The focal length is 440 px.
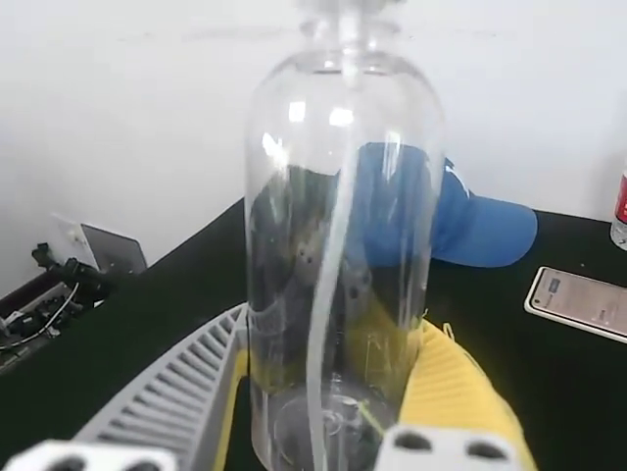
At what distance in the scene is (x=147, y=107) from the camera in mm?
875

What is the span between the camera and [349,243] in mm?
97

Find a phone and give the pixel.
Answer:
(577, 298)

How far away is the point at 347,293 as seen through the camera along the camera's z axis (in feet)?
0.329

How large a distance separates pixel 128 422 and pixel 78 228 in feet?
4.447

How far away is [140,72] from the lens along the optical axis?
0.831 metres

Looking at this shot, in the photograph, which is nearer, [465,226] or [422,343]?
[422,343]

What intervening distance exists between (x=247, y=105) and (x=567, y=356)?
576 millimetres

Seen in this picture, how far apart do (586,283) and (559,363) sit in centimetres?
12.5

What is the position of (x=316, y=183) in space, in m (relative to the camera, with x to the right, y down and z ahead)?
(0.003, -0.010, 0.094)

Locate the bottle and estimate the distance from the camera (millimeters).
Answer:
(342,246), 97 millimeters

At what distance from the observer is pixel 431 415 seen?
8.7 cm

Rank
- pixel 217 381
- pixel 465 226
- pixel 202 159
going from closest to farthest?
pixel 217 381 → pixel 465 226 → pixel 202 159

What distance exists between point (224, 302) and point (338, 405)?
42.3 centimetres

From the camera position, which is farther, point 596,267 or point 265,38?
point 265,38

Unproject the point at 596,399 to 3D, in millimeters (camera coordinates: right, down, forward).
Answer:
(246, 142, 371)

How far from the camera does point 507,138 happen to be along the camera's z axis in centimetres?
57.6

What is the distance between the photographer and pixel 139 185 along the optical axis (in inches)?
40.47

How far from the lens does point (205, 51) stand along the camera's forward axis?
0.731m
